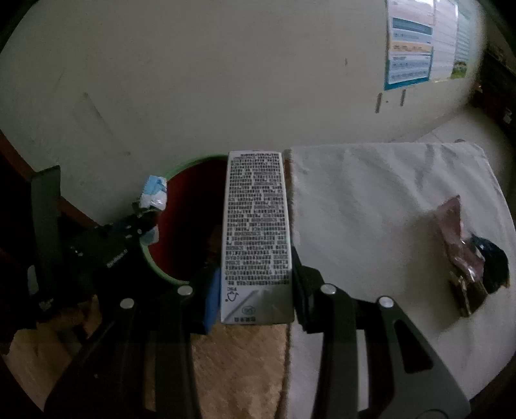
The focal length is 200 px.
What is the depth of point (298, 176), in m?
0.316
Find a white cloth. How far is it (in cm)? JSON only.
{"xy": [364, 202], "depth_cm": 26.6}
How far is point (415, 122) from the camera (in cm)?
71.0
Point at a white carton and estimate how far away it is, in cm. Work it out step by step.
Position in the image: (257, 258)
Edge pixels: (222, 237), (289, 237)
Apparent size = 289 − 222 = 67 px
Actual size ≈ 3.6 cm
Depth = focal length × actual size ÷ apparent size = 200 × 3.6 ÷ 67 = 10.7 cm
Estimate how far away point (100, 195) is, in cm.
40.8
